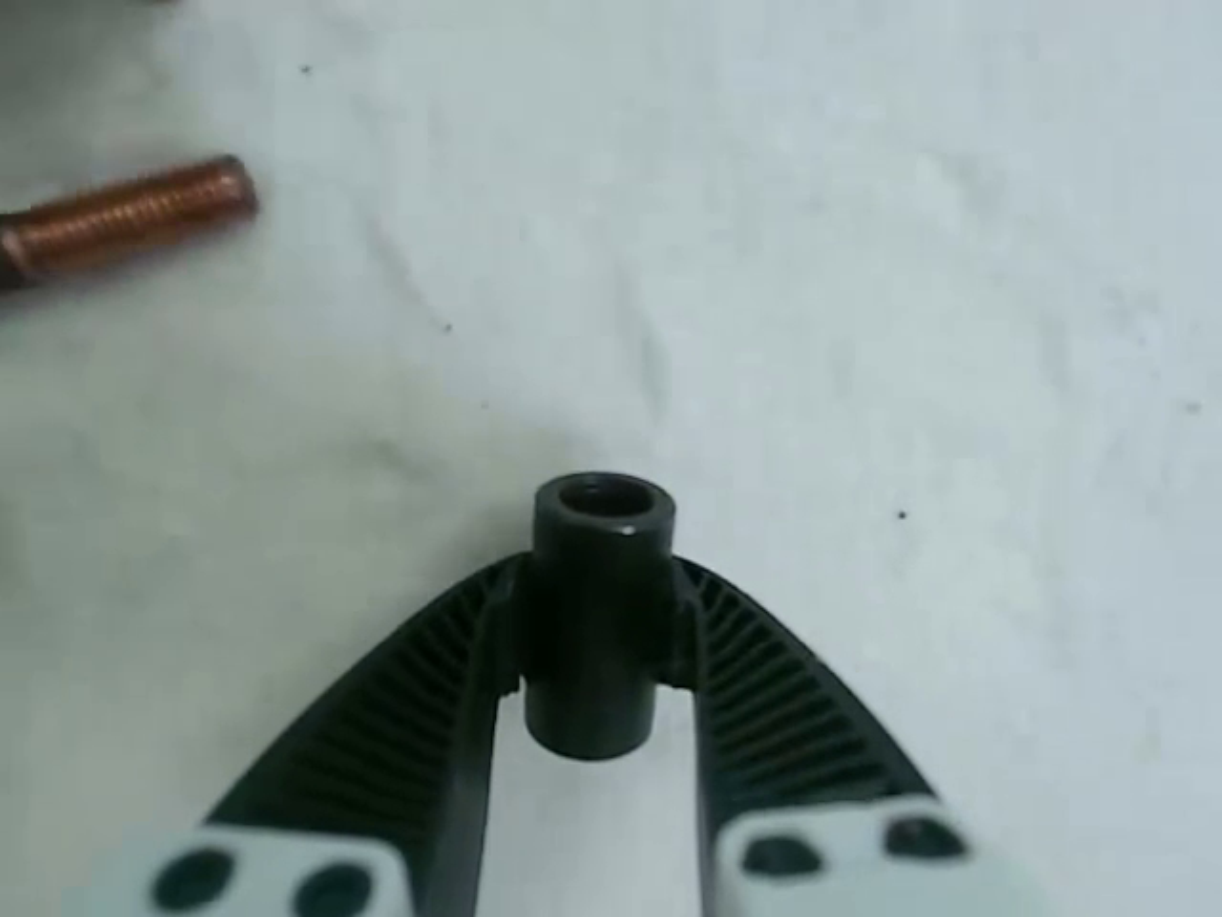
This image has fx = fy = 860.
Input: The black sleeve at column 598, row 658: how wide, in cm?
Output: Just about 2.3 cm.
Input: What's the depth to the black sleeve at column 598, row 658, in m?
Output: Somewhere near 0.122 m.
